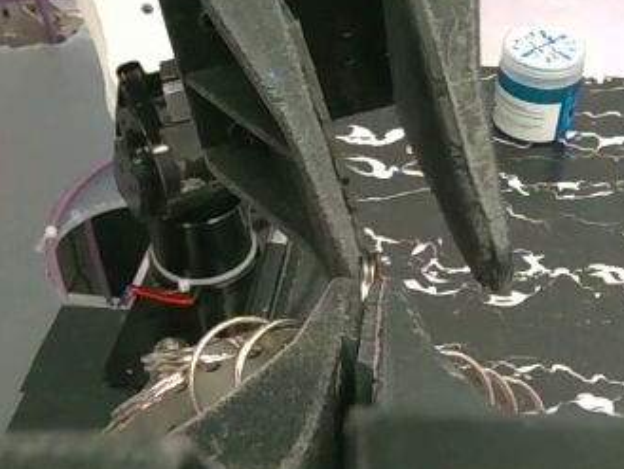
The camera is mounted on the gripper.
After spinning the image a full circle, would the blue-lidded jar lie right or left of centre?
right
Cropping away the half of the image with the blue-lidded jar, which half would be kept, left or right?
left
